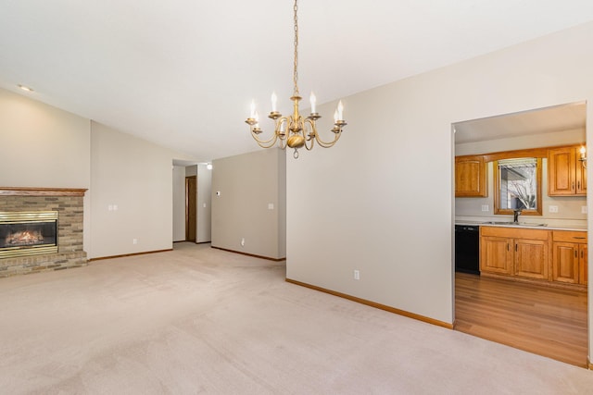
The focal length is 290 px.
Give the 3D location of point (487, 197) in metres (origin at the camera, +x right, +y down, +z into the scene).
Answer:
(3.54, 0.00, 5.27)

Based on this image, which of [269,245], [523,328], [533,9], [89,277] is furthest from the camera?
[269,245]

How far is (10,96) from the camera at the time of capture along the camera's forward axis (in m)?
5.11

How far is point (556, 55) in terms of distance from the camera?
7.73 ft

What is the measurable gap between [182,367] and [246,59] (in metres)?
3.08

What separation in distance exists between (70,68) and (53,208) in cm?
292

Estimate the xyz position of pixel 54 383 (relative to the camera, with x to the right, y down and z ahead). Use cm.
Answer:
(-174, 134, 205)

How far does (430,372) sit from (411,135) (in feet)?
7.47

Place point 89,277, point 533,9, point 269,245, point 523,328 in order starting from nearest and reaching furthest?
1. point 533,9
2. point 523,328
3. point 89,277
4. point 269,245

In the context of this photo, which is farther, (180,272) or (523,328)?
(180,272)

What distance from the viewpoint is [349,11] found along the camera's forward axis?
2.32m

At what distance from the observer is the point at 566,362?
2.31m

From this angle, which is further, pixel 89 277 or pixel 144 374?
pixel 89 277

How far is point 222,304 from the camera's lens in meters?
3.56

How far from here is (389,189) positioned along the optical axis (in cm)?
336

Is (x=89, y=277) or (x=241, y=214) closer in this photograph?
(x=89, y=277)

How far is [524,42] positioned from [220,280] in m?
4.71

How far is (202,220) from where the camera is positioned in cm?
852

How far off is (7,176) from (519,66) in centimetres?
762

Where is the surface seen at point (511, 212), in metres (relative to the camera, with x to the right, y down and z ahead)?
(3.76, 0.26, 4.98)

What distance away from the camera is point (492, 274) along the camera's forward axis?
469 centimetres

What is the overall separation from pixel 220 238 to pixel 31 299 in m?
4.01

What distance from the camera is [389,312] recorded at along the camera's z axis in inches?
131
